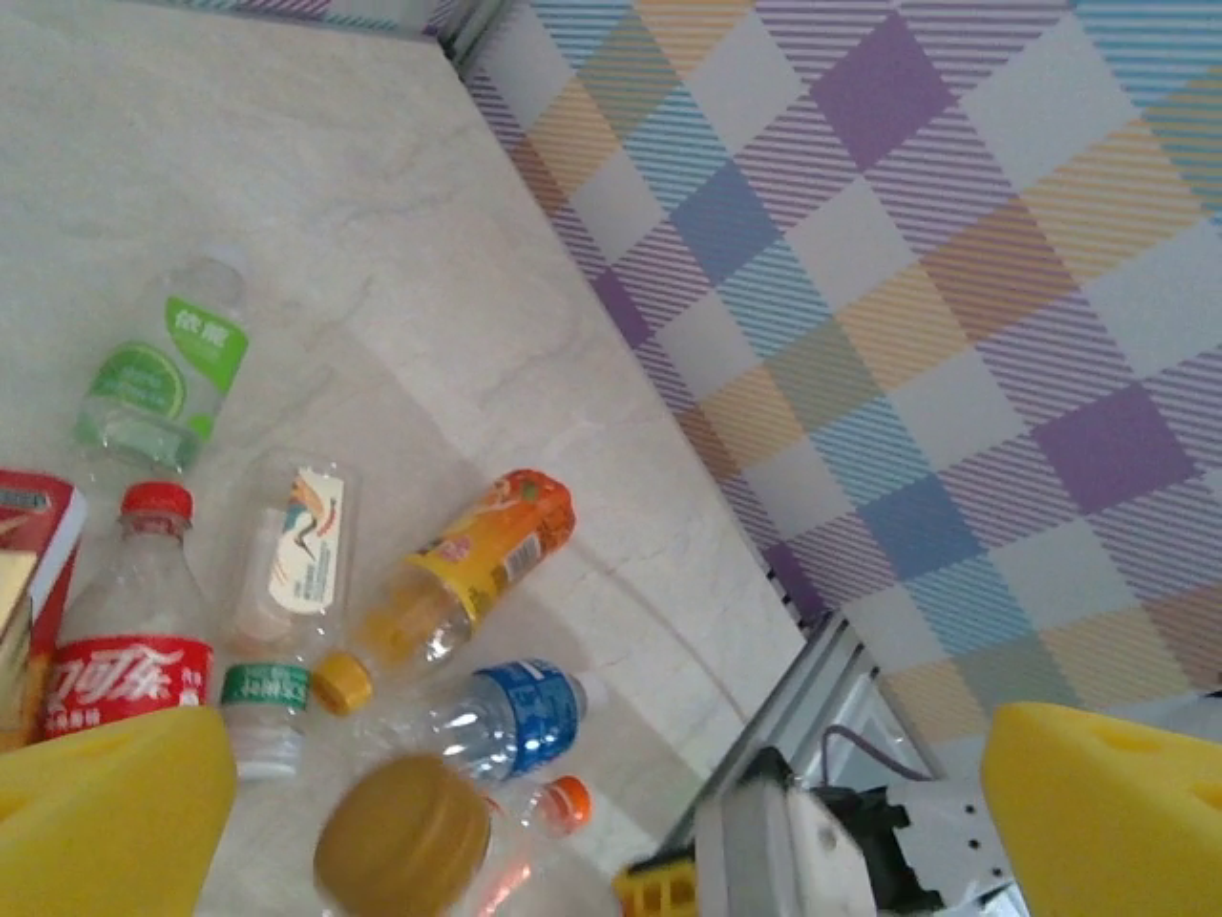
(1) Which way must the camera pan, left or right, for the cap seen at (340, 682) to arrive at the middle of the frame?
A) right
B) left
Solution: B
(2) Measuring sideways from the cap seen at (340, 682), which edge of the frame, right or left, could a ruler reach only in the longest distance?
A) left
B) right
Solution: B
